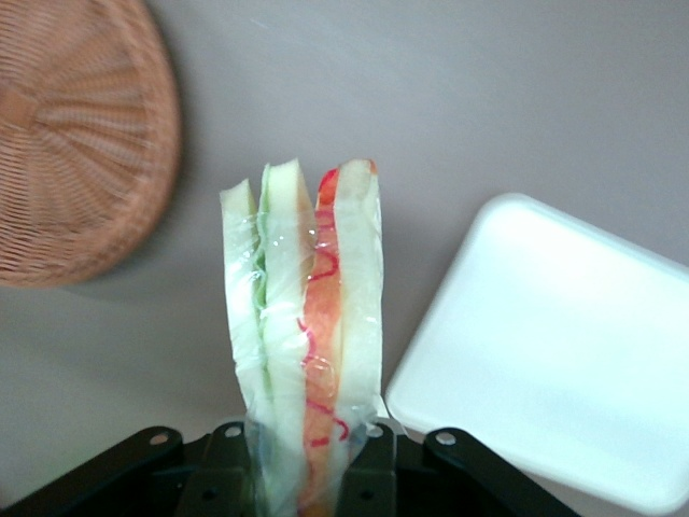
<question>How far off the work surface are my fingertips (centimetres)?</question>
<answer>24.4 cm.</answer>
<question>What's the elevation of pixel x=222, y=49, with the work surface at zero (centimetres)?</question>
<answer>0.0 cm.</answer>
